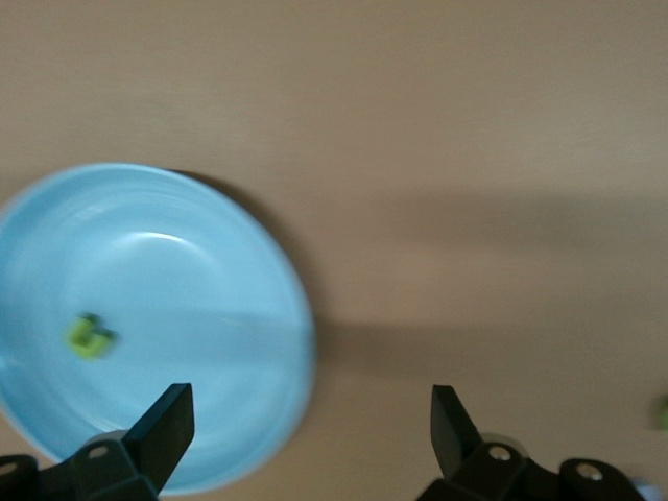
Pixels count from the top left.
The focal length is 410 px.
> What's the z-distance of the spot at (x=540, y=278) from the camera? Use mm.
234 mm
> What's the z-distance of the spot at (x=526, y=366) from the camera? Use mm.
244 mm
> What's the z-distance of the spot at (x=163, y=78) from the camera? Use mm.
227 mm
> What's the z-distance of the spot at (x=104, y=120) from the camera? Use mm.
233 mm
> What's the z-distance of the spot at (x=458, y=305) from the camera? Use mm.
240 mm
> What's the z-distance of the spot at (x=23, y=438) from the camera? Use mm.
279 mm
